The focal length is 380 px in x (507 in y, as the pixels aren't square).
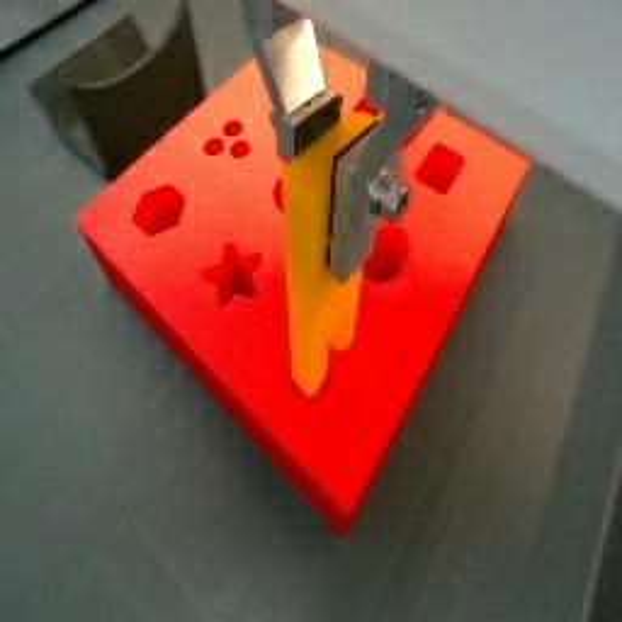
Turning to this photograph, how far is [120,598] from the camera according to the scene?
202 mm

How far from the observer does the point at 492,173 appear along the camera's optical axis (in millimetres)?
263

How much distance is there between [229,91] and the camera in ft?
1.00

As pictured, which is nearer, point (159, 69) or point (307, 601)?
point (307, 601)

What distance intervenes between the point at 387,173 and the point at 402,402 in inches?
4.42

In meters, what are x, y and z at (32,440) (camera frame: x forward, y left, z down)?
(0.239, 0.172, 0.061)

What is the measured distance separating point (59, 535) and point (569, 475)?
29.9cm

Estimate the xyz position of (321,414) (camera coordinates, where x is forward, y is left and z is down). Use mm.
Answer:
(193, -9, 38)

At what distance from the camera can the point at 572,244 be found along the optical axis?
0.977 ft

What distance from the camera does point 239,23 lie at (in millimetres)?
447

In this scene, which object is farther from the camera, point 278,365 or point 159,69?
point 159,69

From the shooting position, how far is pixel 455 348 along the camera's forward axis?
26.1cm

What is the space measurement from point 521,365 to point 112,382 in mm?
275

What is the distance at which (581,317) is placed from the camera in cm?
27.0

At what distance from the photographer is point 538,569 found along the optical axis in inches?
8.04

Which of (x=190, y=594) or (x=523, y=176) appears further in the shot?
(x=523, y=176)

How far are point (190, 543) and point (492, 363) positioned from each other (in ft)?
0.68

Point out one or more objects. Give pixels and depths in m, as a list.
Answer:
- red block (219,341): 0.211 m
- star (234,275): 0.249 m
